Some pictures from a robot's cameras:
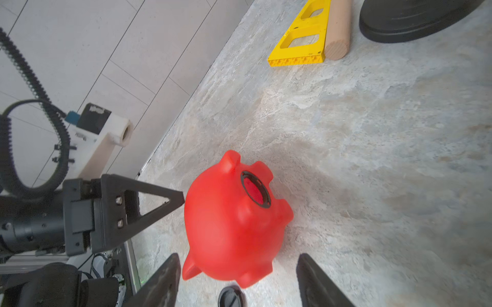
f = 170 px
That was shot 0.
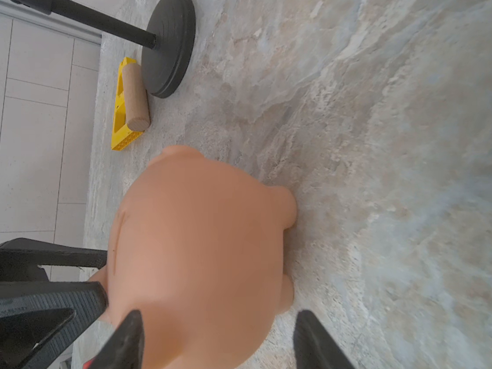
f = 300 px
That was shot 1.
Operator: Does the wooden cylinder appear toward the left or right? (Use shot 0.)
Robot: right
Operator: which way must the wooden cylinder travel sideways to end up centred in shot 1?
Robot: right
